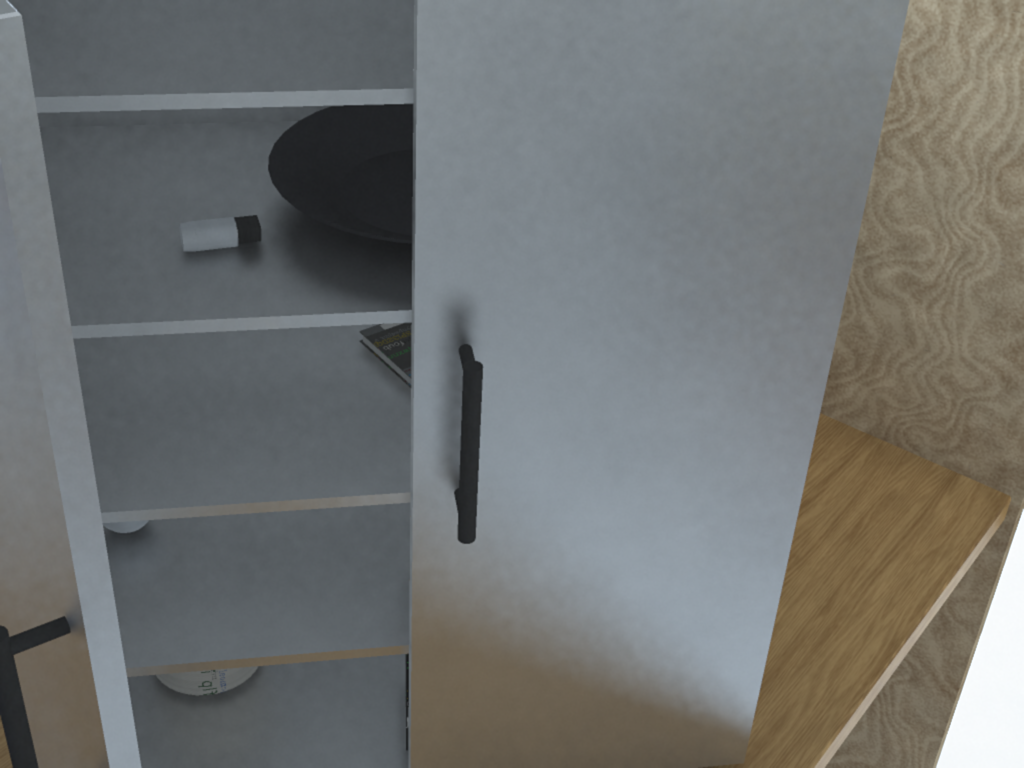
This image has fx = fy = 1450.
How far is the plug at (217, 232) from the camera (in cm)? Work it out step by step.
True size: about 4.6 cm
Endpoints: (180, 237), (260, 228)
Apparent size = sqrt((260 - 180)^2 + (237 - 228)^2) = 81 px
Distance from the camera = focal length * true size / apparent size = 1450 * 4.6 / 81 = 82.3 cm
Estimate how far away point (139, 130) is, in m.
0.97
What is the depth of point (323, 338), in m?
1.02
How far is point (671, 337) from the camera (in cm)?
83.3
